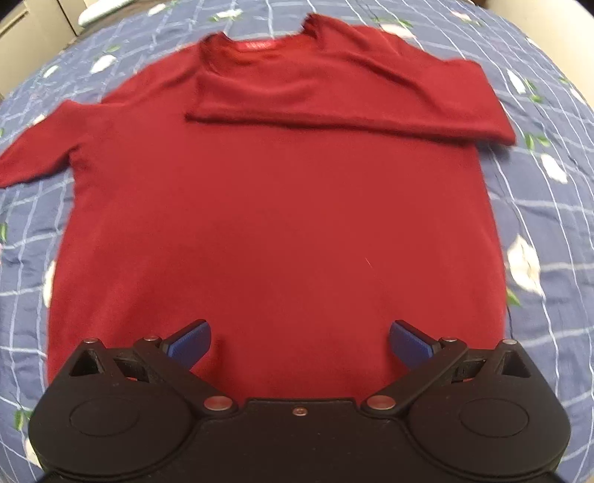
Input: Tell me the depth offset from point 154,286 to point 371,35. Report lengths in mm. Tell me briefly.
Output: Estimated 71 mm.
Input: What depth would a depth sensor at the camera report for point 370,287 (mm)? Answer in a sentence.
Output: It's about 174 mm away.
Input: Work out how far point 154,286 is from point 371,35. Report lengths in mm. Answer in a sentence.
Output: It comes to 351 mm.
Input: What's the depth of point 67,262 in this frame (mm)? Answer in a sentence.
Output: Its depth is about 186 mm.
Input: Point 97,132 is how far from the camera (mm)? Tell me briefly.
Output: 230 mm from the camera.
Input: How far does point 359,220 lie from the point of view of this shot (mm)? Answer in a sentence.
Output: That's 189 mm.
